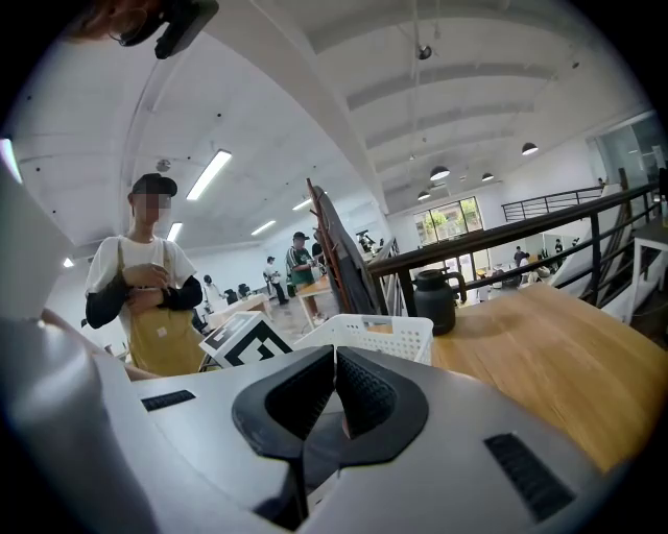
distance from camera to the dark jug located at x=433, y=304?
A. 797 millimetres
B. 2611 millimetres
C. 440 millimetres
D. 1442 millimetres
C
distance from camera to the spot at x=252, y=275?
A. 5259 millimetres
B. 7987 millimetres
A
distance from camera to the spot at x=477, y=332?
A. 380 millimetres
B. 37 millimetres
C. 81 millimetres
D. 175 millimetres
A
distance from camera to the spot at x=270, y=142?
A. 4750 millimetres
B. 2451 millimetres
B
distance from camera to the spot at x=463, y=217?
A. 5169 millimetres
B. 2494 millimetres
A
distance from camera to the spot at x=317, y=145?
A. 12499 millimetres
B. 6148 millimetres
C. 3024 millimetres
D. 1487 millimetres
C
